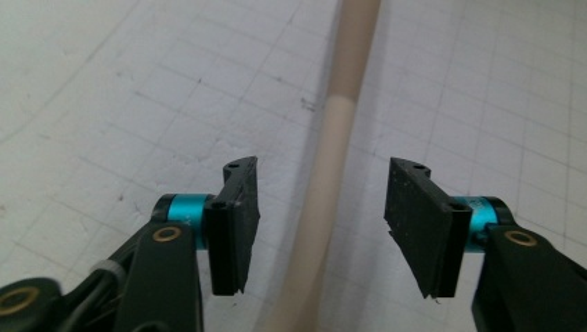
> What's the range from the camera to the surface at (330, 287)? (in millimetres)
121 millimetres
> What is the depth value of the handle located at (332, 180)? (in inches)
5.5 inches
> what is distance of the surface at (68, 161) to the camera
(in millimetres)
130 millimetres
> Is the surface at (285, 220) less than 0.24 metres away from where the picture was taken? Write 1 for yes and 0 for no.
1
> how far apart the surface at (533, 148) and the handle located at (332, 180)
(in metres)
0.110 metres
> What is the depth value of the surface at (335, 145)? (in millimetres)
146 millimetres
